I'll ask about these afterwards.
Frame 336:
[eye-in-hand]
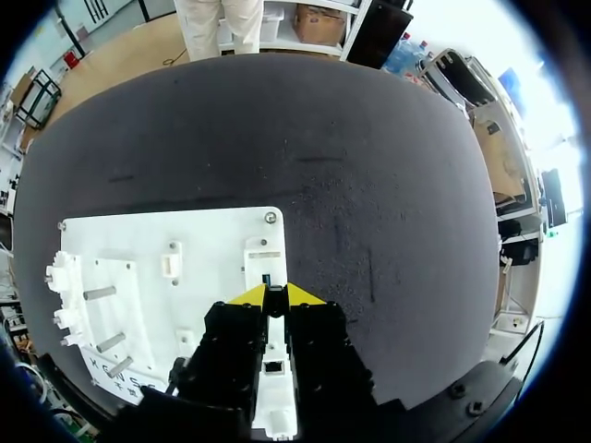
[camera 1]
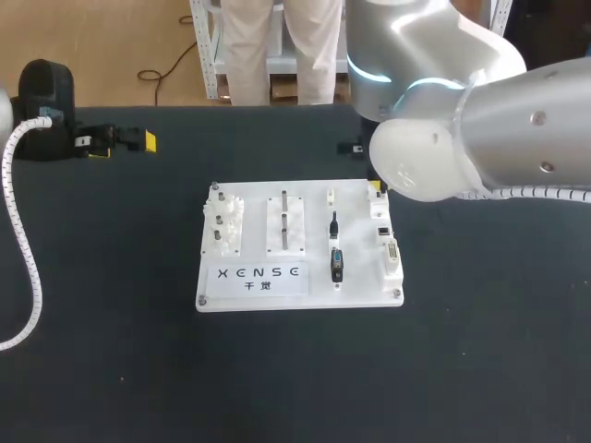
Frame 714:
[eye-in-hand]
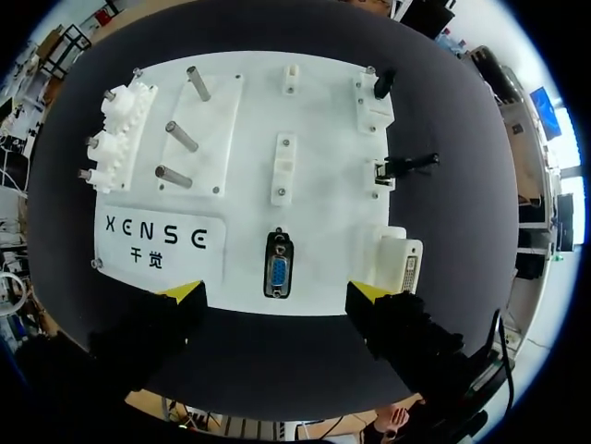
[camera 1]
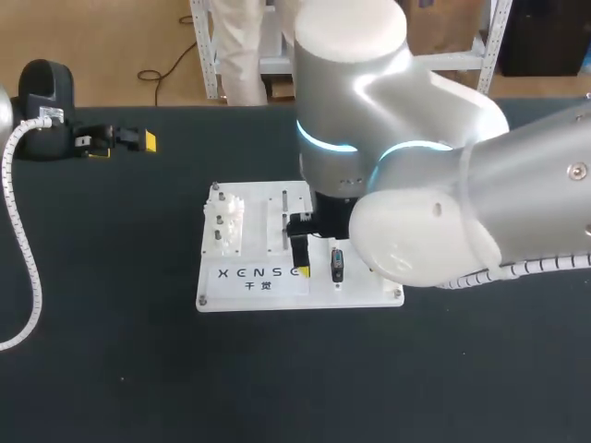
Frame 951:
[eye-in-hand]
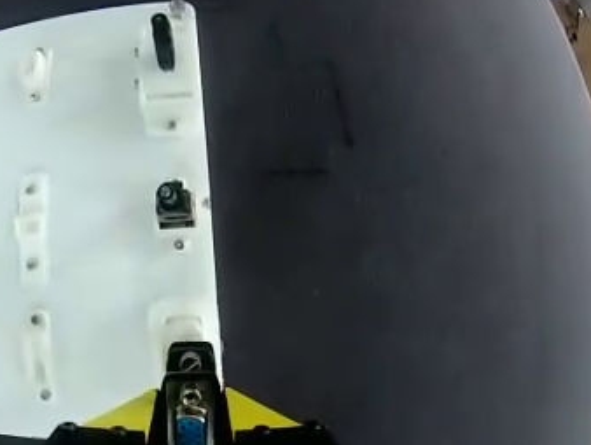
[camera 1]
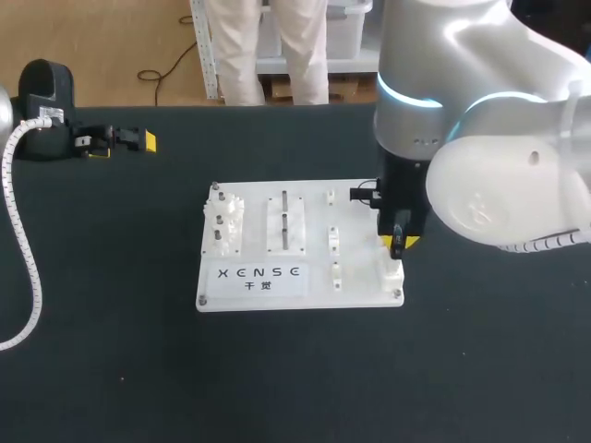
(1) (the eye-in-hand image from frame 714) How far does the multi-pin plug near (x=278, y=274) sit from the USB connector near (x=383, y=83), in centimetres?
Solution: 16.3 cm.
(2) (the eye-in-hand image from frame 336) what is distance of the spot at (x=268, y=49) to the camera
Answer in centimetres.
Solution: 100.6 cm.
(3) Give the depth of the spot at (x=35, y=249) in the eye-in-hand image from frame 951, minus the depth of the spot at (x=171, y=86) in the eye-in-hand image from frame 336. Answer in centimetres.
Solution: -2.9 cm.
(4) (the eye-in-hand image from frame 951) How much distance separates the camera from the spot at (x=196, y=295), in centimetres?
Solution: 17.6 cm.
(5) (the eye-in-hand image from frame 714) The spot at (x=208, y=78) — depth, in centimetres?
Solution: 14.4 cm.
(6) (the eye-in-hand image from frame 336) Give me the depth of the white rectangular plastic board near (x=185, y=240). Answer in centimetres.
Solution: 14.9 cm.
